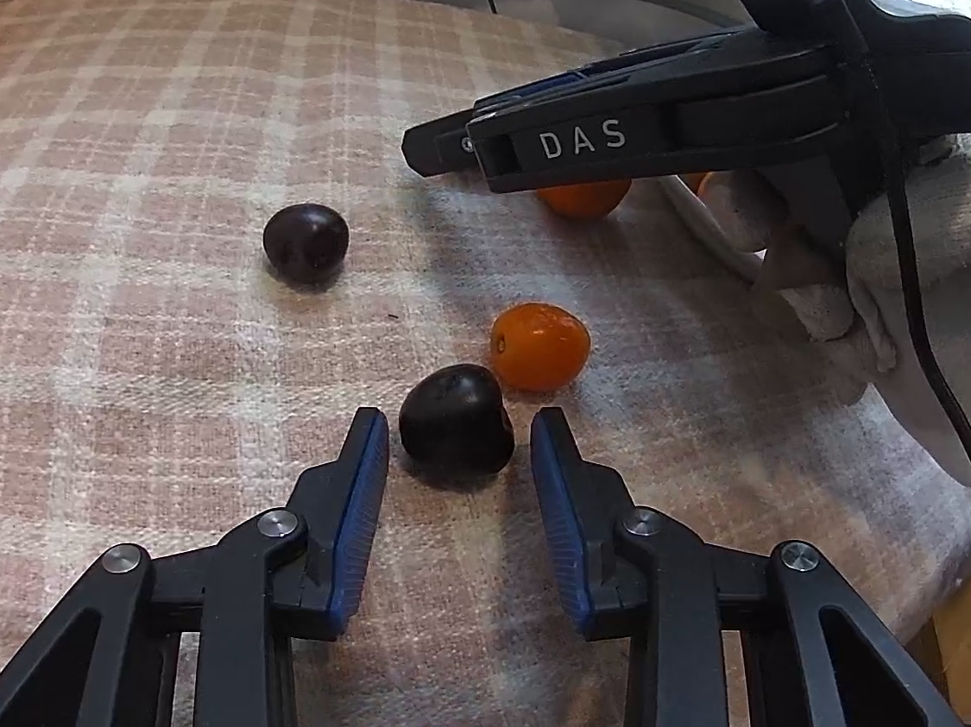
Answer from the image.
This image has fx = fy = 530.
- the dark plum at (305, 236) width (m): 0.025
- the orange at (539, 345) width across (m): 0.027
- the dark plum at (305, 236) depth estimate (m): 0.144
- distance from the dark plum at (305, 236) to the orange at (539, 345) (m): 0.071
